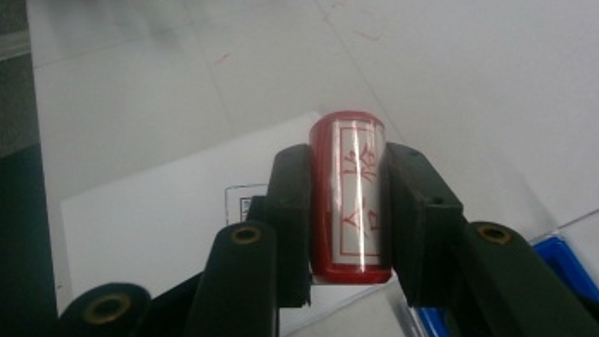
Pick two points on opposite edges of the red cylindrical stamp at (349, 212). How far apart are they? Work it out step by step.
Physical span ~ 4.3 cm
Edge pixels: (348, 112), (351, 282)
Span in the image = sqrt((351 - 348)**2 + (282 - 112)**2) = 170 px
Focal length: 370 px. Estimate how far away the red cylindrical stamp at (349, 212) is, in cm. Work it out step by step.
Depth = focal length * physical span / span in the image = 370 * 4.3 / 170 = 9.4 cm
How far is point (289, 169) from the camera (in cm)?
9.3
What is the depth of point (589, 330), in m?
0.05
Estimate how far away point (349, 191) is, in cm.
9.1
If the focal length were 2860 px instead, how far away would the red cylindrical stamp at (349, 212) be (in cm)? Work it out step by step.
Depth = focal length * physical span / span in the image = 2860 * 4.3 / 170 = 72.3 cm
